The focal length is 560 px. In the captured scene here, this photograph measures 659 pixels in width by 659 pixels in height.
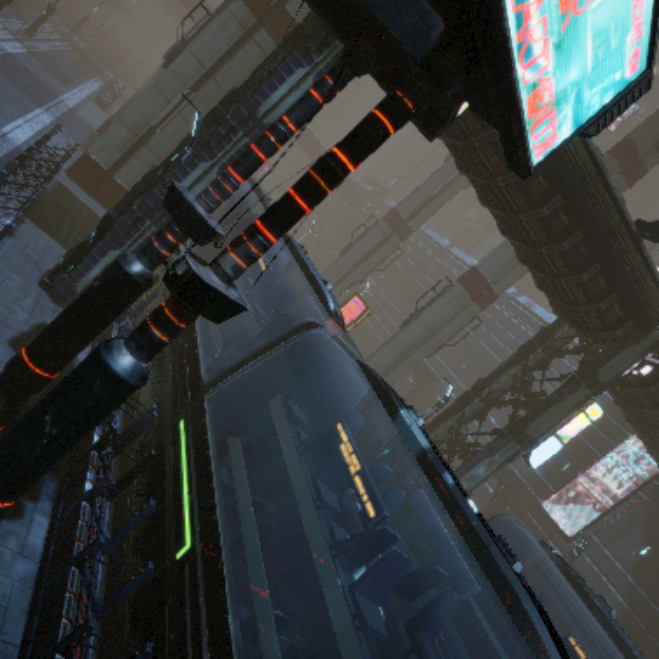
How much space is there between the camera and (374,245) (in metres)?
37.2

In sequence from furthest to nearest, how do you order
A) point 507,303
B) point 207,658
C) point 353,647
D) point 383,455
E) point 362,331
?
point 362,331, point 507,303, point 383,455, point 207,658, point 353,647

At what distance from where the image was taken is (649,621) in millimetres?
25114

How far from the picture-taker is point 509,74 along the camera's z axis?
14.1ft

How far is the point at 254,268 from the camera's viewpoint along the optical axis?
1541 centimetres

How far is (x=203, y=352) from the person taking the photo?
41.8 feet

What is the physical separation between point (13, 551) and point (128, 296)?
3.89 m

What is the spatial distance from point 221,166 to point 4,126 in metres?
11.3

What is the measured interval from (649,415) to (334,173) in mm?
20321

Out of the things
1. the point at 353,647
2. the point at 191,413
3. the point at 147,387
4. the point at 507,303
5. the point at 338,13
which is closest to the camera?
the point at 353,647

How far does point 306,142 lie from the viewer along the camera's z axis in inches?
2632

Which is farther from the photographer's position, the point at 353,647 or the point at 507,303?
the point at 507,303

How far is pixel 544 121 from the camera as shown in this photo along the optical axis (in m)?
5.01

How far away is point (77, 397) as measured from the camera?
4.97 m

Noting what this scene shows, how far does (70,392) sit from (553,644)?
5.20m

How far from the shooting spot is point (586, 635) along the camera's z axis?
26251mm

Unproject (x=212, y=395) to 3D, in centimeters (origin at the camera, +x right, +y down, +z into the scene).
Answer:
(-231, 130, 1085)

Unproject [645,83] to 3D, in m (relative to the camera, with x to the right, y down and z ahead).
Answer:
(3.00, -2.34, 5.44)

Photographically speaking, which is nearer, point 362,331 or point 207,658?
point 207,658

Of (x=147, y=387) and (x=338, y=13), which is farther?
(x=147, y=387)

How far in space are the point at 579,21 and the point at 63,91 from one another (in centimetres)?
3369

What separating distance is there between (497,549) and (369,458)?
1800 cm

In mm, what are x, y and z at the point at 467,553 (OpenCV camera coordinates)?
(3313, 5432, 13705)
